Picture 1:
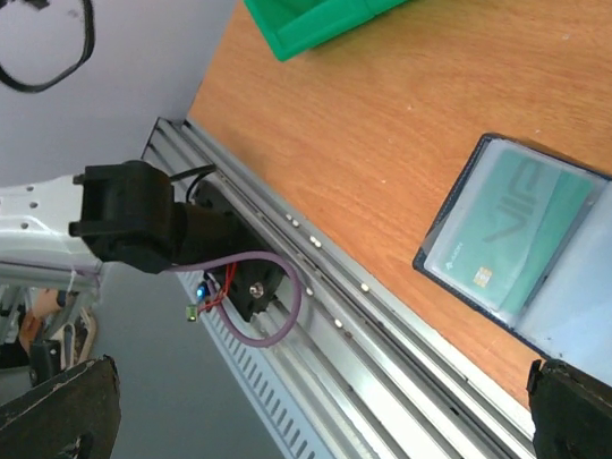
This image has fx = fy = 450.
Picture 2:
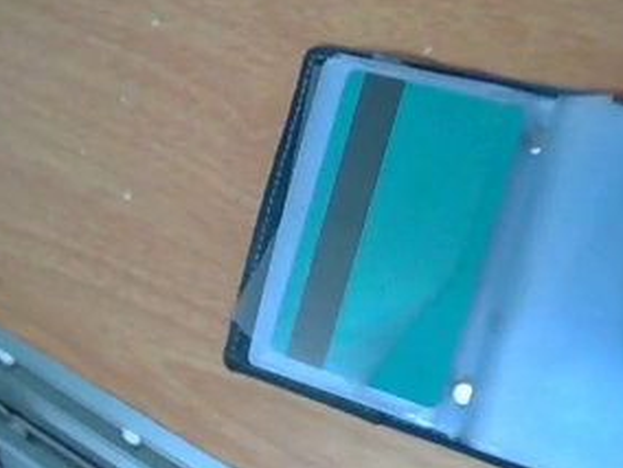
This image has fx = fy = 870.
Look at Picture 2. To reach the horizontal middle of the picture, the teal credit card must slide left.
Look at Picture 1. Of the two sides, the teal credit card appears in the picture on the right.
